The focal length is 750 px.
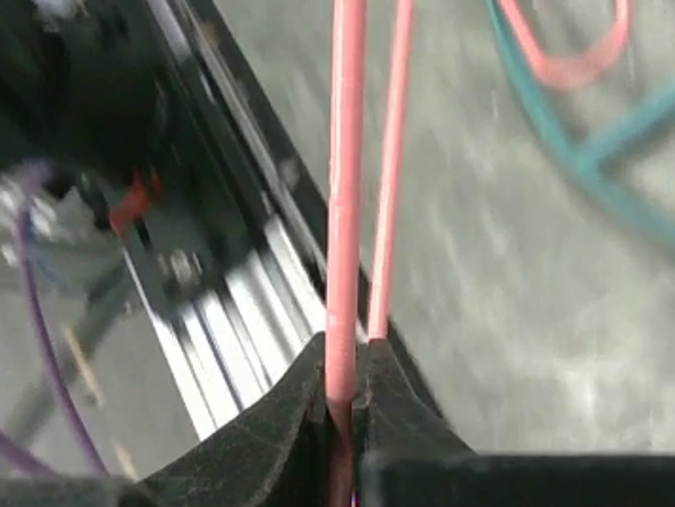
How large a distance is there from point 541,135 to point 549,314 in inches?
2.59

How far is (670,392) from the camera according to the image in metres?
0.231

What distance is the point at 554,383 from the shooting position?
0.254m

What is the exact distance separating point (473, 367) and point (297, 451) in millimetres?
194

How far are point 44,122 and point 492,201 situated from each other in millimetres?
183

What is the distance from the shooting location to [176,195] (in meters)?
0.358

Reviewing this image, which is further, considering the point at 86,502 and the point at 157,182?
the point at 157,182

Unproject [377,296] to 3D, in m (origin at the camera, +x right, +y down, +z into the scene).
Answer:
(0.016, 0.017, 0.296)

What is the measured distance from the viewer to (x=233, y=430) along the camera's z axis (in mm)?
95

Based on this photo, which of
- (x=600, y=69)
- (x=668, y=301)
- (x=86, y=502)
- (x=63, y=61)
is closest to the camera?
(x=86, y=502)

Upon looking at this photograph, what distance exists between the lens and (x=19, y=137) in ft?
0.991

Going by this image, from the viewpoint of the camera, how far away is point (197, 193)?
352 millimetres

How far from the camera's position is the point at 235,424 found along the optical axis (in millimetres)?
98

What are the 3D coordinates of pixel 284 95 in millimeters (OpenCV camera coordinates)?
(-24, -72, 343)

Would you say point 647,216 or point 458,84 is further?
point 458,84

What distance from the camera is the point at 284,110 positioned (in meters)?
0.342

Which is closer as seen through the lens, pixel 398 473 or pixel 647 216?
pixel 398 473

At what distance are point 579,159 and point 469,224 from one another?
1.90 inches

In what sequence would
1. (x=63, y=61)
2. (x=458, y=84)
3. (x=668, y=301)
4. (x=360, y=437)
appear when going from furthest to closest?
(x=63, y=61) > (x=458, y=84) > (x=668, y=301) > (x=360, y=437)

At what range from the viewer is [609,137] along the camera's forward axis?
0.815 ft

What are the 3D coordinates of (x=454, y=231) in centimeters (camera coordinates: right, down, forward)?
(4.5, -0.8, 28.4)

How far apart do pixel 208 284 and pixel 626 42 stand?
0.205 m

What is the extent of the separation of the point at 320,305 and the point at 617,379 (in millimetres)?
126
